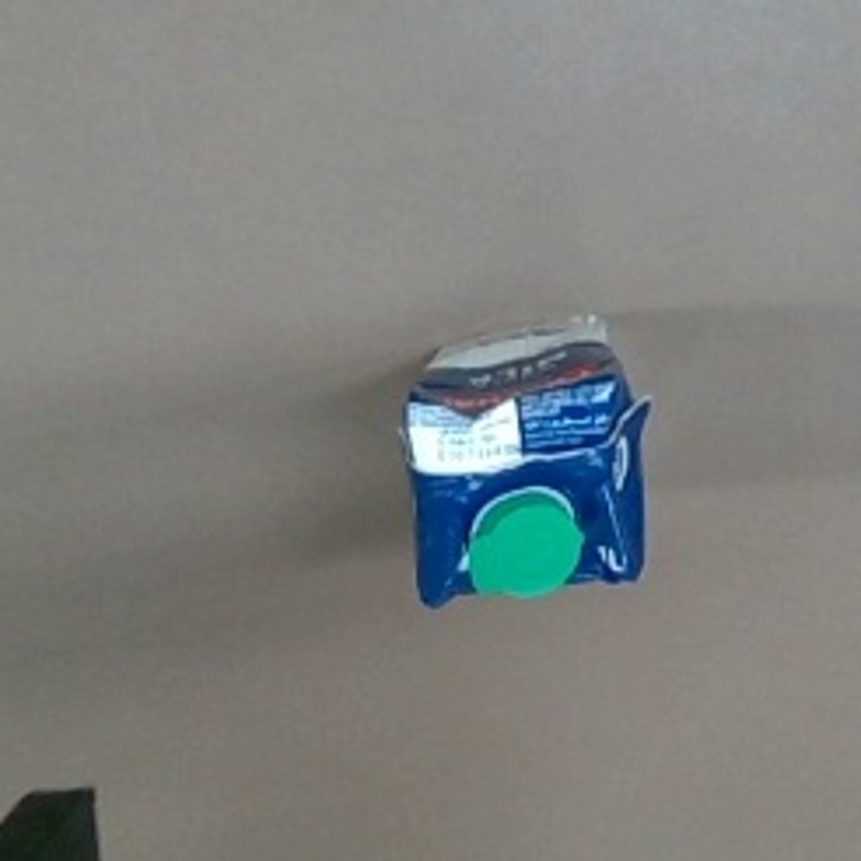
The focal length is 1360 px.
1. I'm curious how wide the green cap at column 523, row 533 is.
a. 3.3 cm
b. 2.3 cm
a
